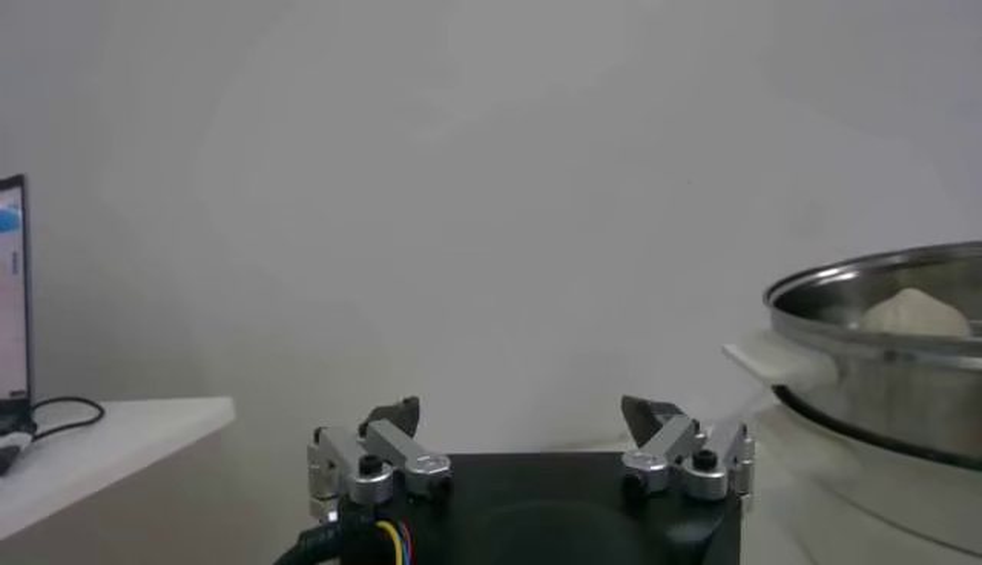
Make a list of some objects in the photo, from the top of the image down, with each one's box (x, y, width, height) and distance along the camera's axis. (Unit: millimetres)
laptop: [0, 175, 32, 261], 514 mm
metal steamer pot: [726, 243, 256, 227], 283 mm
white steamed bun: [859, 289, 112, 49], 407 mm
white electric cooker: [724, 333, 258, 232], 357 mm

